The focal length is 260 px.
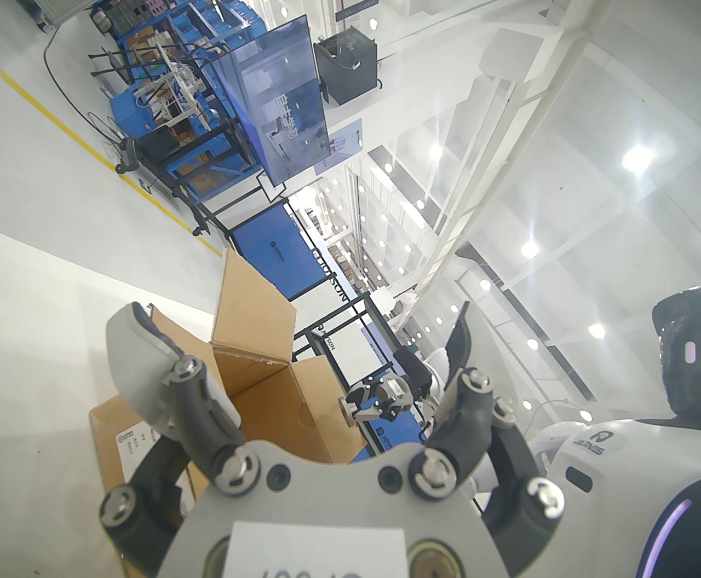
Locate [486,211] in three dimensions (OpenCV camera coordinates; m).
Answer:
(3.034, -1.654, 5.146)

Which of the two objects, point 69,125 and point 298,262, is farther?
point 298,262

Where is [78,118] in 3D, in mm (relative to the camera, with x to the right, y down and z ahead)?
(-1848, -1263, 1705)

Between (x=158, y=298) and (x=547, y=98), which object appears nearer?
(x=158, y=298)

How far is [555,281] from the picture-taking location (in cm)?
459.4

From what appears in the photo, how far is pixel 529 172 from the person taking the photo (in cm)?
408.9

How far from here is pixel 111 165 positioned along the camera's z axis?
1.867 m

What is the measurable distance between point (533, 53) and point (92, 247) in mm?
4803

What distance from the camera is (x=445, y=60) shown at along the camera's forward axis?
3.257 metres

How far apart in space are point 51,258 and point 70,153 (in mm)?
1891

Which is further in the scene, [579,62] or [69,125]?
[579,62]

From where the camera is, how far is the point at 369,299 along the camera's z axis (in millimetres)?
1280

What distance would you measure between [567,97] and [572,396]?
17.386 feet

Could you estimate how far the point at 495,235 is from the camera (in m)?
5.233

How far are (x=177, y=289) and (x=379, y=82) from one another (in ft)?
11.473

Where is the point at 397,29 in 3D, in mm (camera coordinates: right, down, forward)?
(760, -3224, 2991)

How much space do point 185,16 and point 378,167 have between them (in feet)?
12.789

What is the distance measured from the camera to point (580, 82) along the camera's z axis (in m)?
3.009

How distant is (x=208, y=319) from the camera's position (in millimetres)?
657

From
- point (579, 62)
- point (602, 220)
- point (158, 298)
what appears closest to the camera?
point (158, 298)

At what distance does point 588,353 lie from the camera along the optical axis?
454.6 centimetres

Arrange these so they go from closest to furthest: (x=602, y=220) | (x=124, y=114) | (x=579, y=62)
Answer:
1. (x=124, y=114)
2. (x=579, y=62)
3. (x=602, y=220)

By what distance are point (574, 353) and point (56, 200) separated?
7187mm
